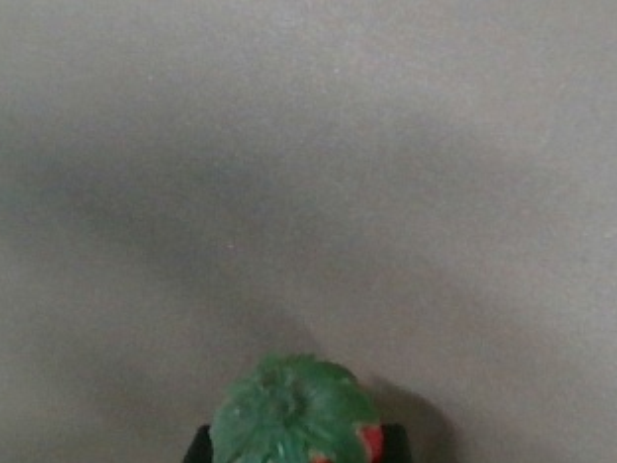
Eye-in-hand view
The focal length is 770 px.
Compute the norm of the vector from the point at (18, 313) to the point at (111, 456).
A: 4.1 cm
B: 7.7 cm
A

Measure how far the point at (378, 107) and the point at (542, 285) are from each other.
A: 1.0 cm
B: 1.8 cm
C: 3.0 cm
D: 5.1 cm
D

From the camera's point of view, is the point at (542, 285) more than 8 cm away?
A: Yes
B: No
A

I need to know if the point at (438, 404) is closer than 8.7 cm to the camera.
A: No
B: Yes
A

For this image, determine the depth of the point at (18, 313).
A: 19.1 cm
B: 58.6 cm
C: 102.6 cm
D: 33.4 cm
A

